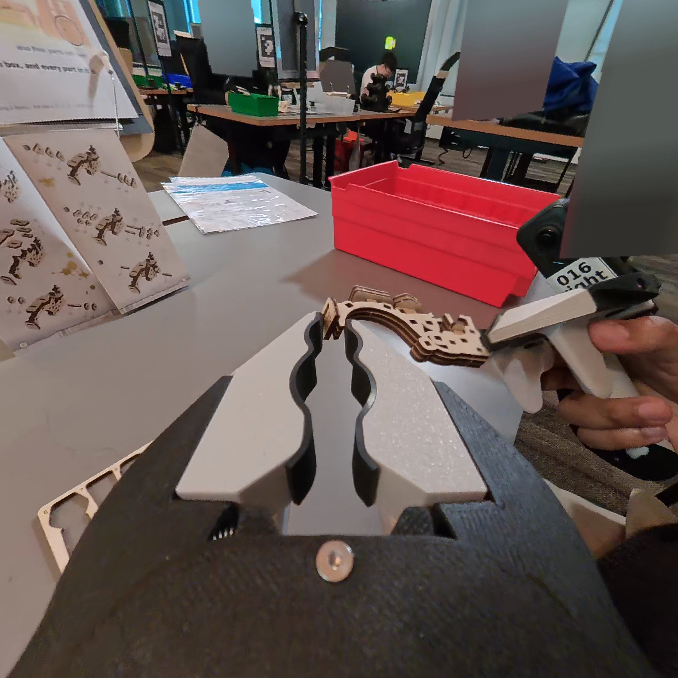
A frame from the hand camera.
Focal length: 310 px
(1) What's the range from the camera to the point at <415, 491> in centimeters?
Solution: approximately 6.4 centimetres
(2) What's the range from the camera to the point at <407, 151> in centimeters?
Solution: approximately 355.5 centimetres
(3) What's the range from the camera to the point at <548, 201> in centimeters?
Solution: approximately 47.3 centimetres
(4) What's the range from the camera to the point at <116, 216> in centimeters?
Solution: approximately 32.6 centimetres
(5) What's the range from the camera to the point at <48, 427> in centimeters?
Solution: approximately 22.9 centimetres
